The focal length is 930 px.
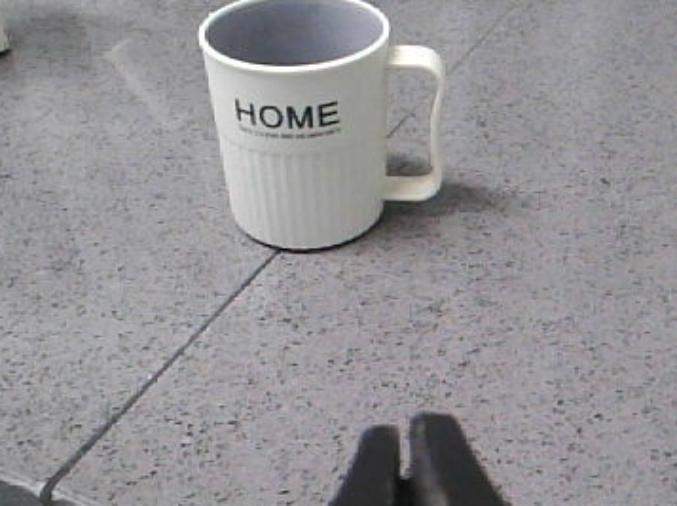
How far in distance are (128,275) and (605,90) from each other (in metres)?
0.302

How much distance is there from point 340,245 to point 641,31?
302mm

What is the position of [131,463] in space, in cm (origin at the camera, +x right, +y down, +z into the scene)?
(-7.4, 7.6, 34.4)

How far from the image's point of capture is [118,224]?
46.2 cm

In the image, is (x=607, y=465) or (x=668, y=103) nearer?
(x=607, y=465)

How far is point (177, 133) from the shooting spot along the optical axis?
529mm

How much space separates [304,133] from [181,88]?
0.204 metres

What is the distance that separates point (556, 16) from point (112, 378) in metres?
0.411

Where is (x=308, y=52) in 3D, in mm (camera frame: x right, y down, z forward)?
(-14, -96, 444)

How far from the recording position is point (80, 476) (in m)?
0.341

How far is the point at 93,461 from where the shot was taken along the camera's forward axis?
1.134 feet

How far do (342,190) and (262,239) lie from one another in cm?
4.9

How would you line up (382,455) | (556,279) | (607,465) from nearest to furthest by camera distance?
(382,455) → (607,465) → (556,279)

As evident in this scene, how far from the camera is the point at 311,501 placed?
32.5cm

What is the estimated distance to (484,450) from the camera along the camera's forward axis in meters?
0.339

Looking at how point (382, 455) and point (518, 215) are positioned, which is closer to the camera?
point (382, 455)

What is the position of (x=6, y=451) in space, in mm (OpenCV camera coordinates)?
(-120, 72, 351)

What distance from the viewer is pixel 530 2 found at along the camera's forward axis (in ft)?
2.148

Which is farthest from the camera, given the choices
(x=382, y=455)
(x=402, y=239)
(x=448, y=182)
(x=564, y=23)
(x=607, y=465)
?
(x=564, y=23)

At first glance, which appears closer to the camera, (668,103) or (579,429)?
(579,429)

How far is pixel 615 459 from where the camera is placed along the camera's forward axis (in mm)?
332

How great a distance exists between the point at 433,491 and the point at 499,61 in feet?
1.708

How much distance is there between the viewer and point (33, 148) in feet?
1.714
